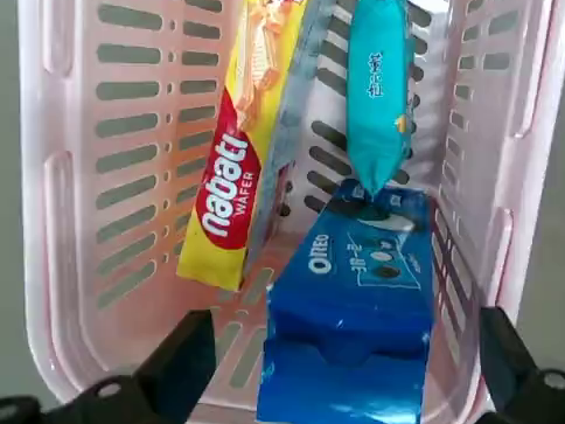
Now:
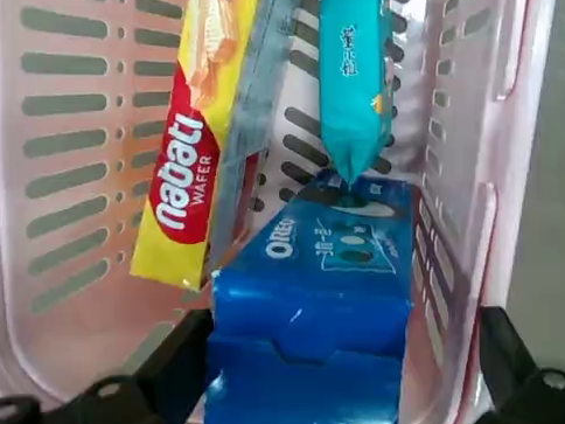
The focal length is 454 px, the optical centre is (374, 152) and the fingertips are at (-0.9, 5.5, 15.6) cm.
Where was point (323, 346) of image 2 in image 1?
[358, 350]
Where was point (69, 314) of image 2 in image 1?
[125, 310]
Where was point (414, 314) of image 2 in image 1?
[435, 321]
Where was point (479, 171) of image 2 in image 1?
[497, 197]
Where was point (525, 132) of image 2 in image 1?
[540, 169]
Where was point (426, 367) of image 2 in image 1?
[443, 364]
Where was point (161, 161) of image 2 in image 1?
[208, 176]
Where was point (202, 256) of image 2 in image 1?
[242, 260]
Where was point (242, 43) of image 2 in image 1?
[284, 72]
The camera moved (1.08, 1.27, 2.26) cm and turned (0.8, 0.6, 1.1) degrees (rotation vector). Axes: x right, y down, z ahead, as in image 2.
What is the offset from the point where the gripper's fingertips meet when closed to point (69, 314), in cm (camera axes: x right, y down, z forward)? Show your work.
Same point in image 1: (125, 310)
Lens distortion: small
With the camera's turn undone = (125, 310) rotated by (-0.8, -0.6, -1.1) degrees = (121, 323)
Parallax in x = 121 − 69 = 52 px
Pixels from centre = 121 − 374 = -253 px
Depth = (focal length × move right − pixels from centre × move ahead) / parallax = (454 × 1.08 − (-253) × 2.26) / 52 = (490.32 − (-571.78)) / 52 = 1062.1 / 52 = 20.4 cm
Right of the camera ≈ -13.9 cm
Down from the camera ≈ 7.4 cm
Offset = (right, down, depth) − fingertips = (-13.9, 7.4, 20.4) − (-0.9, 5.5, 15.6) = (-13.0, 1.9, 4.8) cm
Between the fingers? no
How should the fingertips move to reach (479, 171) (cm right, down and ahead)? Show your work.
Same point in image 1: (497, 197)
Lens distortion: small
With the camera's turn undone = (497, 197) rotated by (-0.8, -0.6, -1.1) degrees = (493, 201)
Parallax in y = 201 − 171 = 30 px
Pixels from centre = 201 − 152 = 49 px
Depth = (focal length × move down − pixels from centre × move ahead) / parallax = (454 × 1.27 − 49 × 2.26) / 30 = (576.58 − 110.74) / 30 = 465.84 / 30 = 15.5 cm
Right of the camera = (x − centre x) × depth / focal length = (479 − 374) × 15.5 / 454 = 3.6 cm
Down from the camera = (y − centre y) × depth / focal length = (171 − 152) × 15.5 / 454 = 0.6 cm
Offset = (right, down, depth) − fingertips = (3.6, 0.6, 15.5) − (-0.9, 5.5, 15.6) = (4.5, -4.9, -0.1) cm
Between the fingers? no
